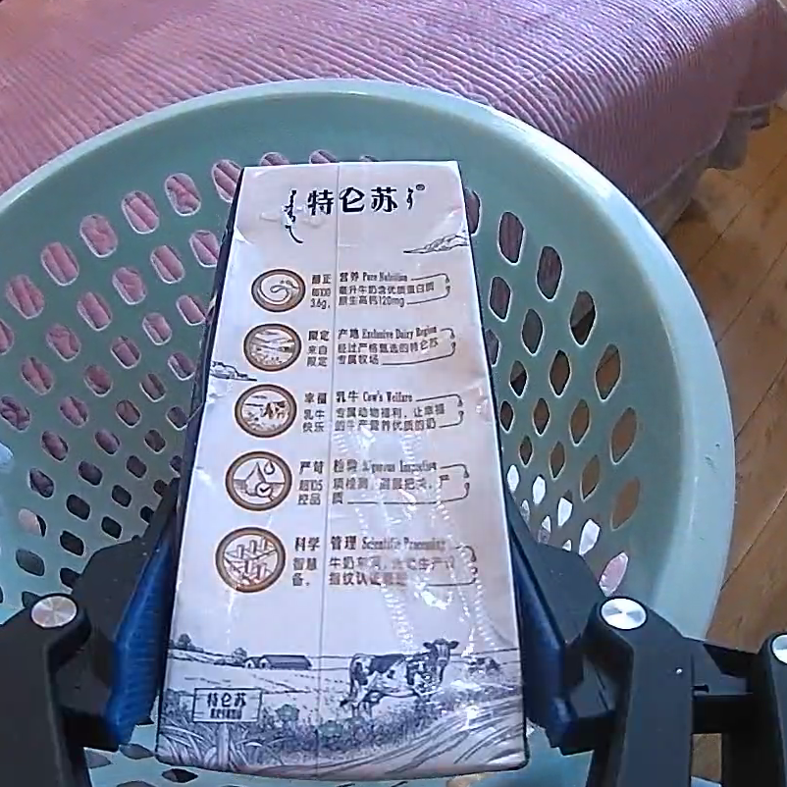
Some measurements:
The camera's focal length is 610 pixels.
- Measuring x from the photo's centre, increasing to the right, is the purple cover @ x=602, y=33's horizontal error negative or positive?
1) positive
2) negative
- 1
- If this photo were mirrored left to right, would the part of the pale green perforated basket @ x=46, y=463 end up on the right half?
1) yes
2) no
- 1
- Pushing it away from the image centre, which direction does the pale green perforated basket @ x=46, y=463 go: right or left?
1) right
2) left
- 2
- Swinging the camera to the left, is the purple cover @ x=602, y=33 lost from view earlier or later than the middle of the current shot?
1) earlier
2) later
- 1
